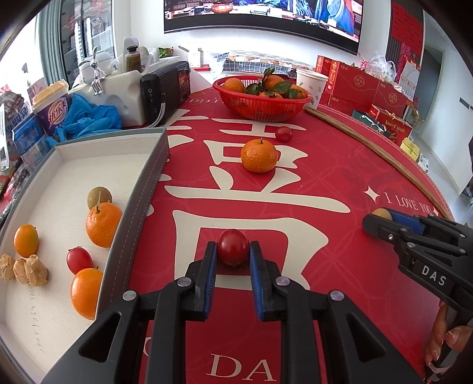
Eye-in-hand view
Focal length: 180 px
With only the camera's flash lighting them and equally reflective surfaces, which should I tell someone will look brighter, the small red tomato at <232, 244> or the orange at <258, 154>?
The small red tomato

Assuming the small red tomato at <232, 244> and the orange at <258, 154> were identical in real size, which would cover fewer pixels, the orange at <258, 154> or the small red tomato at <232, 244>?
The orange

